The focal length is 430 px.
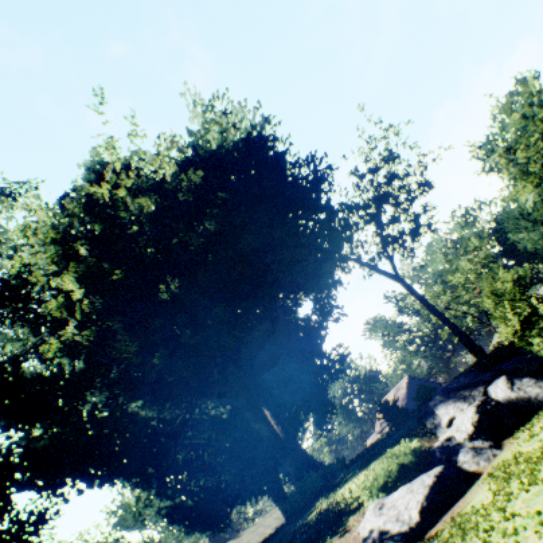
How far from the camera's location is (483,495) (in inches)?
404

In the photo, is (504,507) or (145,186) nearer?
(504,507)

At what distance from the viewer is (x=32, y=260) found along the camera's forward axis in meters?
27.6

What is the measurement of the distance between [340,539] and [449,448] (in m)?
4.98

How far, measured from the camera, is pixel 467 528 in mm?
8433

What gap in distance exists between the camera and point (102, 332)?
1222 inches

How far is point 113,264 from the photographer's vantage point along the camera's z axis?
92.2 feet

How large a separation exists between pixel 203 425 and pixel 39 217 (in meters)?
17.8

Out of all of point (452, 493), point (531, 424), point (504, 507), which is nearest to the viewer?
point (504, 507)

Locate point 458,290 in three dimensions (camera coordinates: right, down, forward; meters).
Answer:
(30.55, 3.08, 66.77)

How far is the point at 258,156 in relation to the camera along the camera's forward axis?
2893 centimetres

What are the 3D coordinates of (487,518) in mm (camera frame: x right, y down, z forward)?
(4493, 5133, 8118)

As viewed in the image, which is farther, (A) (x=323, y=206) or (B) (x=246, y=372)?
(A) (x=323, y=206)

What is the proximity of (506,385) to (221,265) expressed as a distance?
1928 cm

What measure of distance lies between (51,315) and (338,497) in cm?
2285

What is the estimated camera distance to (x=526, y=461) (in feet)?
32.4

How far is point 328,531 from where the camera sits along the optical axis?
581 inches

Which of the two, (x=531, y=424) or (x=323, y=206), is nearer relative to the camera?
(x=531, y=424)

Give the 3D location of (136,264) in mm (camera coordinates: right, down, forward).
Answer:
(-8420, -394, 28730)

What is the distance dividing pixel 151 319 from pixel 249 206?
396 inches

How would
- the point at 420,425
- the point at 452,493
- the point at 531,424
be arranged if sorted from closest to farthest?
the point at 452,493 < the point at 531,424 < the point at 420,425

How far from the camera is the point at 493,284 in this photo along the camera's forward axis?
15169 millimetres

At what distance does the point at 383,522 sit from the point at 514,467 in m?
4.23
